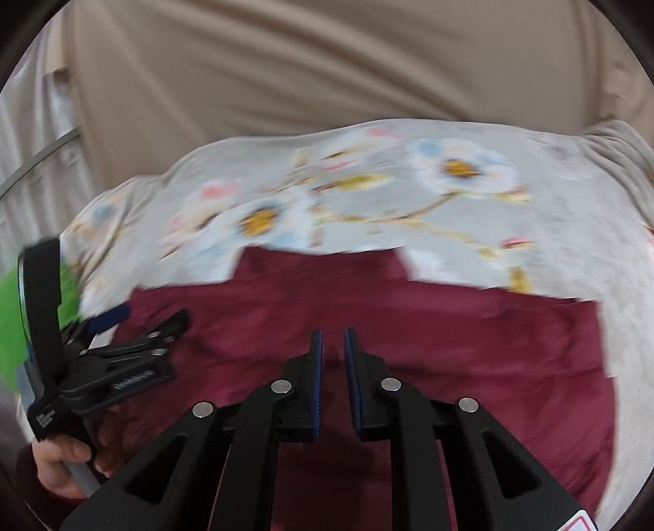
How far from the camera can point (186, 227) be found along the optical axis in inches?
16.83

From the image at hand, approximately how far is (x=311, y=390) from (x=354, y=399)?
0.047ft

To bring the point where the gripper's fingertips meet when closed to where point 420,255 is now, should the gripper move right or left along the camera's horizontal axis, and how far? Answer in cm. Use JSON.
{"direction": "right", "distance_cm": 9.6}

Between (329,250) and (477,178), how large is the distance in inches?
8.84

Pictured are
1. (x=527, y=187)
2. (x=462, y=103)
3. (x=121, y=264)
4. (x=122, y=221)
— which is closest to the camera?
(x=527, y=187)

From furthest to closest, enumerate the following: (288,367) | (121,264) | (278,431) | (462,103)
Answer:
(121,264)
(462,103)
(288,367)
(278,431)

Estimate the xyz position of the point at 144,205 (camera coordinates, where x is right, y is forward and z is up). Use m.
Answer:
(-0.500, 0.545, 0.188)

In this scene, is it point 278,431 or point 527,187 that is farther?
point 527,187

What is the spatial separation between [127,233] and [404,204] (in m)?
0.64

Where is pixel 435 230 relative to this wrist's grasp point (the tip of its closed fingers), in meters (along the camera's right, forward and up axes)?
(0.121, 0.132, 0.085)

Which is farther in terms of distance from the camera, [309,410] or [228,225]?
[228,225]

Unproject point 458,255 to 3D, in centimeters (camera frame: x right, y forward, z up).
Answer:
(13.5, 23.3, 1.8)

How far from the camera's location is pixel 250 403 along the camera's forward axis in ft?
0.21

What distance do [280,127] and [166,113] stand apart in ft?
1.04

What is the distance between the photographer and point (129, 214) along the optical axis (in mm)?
523

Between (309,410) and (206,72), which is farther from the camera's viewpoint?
(206,72)

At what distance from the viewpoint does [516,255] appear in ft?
0.68

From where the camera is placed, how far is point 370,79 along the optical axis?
0.36m

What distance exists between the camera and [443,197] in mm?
279

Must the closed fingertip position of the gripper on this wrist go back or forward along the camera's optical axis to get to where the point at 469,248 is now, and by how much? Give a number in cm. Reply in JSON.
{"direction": "forward", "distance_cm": 10.5}

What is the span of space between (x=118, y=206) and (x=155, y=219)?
0.20 meters

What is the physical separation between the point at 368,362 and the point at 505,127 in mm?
511

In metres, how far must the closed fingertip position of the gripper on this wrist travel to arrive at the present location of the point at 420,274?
0.14

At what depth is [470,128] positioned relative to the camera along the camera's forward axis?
345 millimetres

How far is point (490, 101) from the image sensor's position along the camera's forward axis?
0.33 metres

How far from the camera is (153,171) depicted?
23.49 inches

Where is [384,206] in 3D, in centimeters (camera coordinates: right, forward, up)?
(7.2, 30.3, 8.4)
